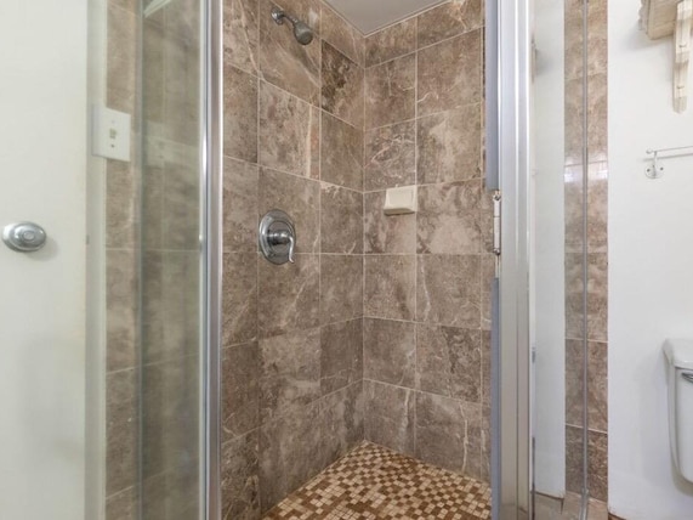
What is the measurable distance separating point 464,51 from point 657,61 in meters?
0.67

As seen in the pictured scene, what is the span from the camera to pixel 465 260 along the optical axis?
1.50 m

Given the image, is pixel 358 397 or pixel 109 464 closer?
pixel 109 464

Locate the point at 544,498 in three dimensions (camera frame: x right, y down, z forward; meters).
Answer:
(0.37, 0.44, 0.66)

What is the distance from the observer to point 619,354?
122 centimetres

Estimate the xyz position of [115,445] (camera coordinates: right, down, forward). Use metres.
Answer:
(-0.49, 0.39, 0.75)

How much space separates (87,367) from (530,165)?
3.04ft

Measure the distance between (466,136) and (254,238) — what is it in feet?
3.20

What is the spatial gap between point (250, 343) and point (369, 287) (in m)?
0.71

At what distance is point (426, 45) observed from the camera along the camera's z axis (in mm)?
1600

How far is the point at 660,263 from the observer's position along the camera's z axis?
1.16 meters

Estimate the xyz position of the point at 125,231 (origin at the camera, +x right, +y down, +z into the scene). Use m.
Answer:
(-0.47, -0.06, 0.75)

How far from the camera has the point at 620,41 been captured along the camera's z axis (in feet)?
4.01

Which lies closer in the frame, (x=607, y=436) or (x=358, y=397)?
(x=607, y=436)

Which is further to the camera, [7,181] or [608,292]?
[608,292]

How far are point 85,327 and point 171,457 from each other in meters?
0.34

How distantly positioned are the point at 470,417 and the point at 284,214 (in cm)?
113

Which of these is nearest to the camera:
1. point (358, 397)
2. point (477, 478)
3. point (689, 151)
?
point (689, 151)

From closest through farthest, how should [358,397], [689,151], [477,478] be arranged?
[689,151] < [477,478] < [358,397]

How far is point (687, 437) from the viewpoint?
1021mm

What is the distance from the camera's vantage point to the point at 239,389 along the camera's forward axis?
1201mm

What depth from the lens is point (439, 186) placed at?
5.12 feet

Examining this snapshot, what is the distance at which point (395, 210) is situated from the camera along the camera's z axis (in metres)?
1.66
